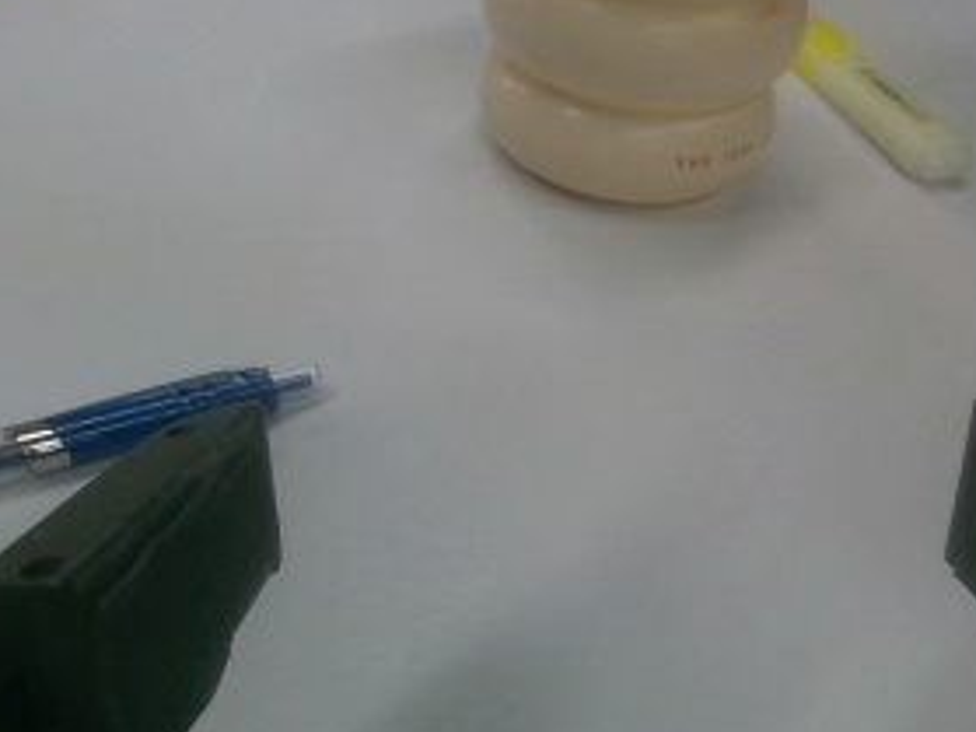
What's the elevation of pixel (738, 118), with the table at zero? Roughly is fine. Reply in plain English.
It's 32 millimetres up.
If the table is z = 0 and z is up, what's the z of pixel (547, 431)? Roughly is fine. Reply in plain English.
Its height is 0 millimetres.
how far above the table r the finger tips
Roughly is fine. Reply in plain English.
I'd estimate 55 millimetres.
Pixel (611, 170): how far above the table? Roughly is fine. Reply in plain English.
Its height is 17 millimetres.
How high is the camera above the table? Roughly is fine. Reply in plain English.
It's 142 millimetres up.
